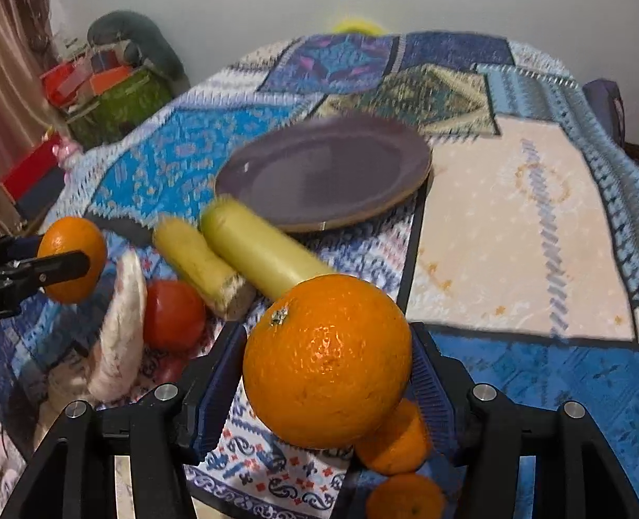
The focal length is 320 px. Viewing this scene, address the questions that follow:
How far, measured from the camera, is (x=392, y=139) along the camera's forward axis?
290 millimetres

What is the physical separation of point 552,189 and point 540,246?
7.2 cm

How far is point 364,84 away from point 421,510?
51.5cm

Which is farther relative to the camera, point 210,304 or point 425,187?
point 425,187

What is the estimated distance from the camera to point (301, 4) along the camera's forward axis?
1.03 m

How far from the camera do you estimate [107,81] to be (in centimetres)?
108.7

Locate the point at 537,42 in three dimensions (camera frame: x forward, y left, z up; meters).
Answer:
(0.860, -0.882, 0.871)

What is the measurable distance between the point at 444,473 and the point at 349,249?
15.5 cm

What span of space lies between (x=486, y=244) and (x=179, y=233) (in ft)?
0.74

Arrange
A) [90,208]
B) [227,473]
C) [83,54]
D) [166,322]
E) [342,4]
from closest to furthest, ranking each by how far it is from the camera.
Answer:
[227,473] < [166,322] < [90,208] < [342,4] < [83,54]

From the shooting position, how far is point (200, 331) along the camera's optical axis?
0.650ft

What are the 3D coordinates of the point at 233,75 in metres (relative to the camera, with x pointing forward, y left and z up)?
(0.507, 0.158, 0.334)

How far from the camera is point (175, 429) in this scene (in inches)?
2.63

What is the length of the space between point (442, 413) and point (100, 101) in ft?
5.32

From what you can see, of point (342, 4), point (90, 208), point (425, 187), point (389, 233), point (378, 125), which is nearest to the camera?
point (389, 233)

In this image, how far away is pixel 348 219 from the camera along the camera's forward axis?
0.21 meters

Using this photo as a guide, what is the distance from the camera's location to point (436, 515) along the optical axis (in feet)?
0.32

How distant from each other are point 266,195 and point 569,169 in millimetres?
287

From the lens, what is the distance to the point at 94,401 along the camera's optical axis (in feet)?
0.56

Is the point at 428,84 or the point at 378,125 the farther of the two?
the point at 428,84

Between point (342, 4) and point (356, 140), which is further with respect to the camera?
point (342, 4)

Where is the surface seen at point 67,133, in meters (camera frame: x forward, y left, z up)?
(1.226, 1.329, 0.652)

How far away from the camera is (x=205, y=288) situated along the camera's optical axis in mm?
197
